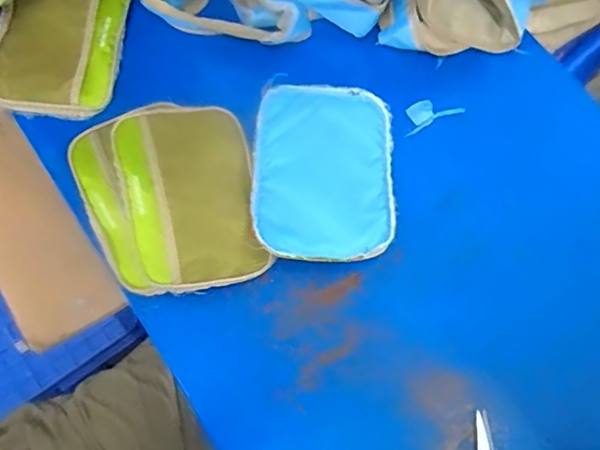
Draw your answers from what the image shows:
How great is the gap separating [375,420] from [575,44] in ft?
1.96

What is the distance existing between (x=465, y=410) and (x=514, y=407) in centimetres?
4.9

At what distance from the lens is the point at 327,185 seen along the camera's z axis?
1.778 ft

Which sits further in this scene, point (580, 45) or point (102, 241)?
point (580, 45)

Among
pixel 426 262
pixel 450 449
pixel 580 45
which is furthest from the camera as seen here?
pixel 580 45

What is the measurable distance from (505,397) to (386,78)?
0.38m

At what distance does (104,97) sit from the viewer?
1.815ft

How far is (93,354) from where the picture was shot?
80.6cm

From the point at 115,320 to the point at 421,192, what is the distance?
528 mm

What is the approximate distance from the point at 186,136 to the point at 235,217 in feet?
0.32

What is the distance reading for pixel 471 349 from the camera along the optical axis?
1.668 ft

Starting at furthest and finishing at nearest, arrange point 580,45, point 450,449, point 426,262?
point 580,45 → point 426,262 → point 450,449

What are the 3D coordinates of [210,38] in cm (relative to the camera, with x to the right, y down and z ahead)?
(-10.6, -22.1, 61.0)

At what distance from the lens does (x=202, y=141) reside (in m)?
0.52

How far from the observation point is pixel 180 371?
19.79 inches

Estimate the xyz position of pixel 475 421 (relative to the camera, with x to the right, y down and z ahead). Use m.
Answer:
(0.164, 0.184, 0.485)

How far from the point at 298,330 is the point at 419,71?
1.096ft

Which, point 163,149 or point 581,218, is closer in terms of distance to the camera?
point 163,149

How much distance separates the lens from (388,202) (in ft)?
1.74

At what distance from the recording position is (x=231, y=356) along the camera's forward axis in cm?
50.2

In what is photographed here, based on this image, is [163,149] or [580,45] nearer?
[163,149]

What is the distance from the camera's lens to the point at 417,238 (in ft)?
1.78

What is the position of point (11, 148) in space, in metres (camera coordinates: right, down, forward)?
(-0.344, -0.091, 0.617)
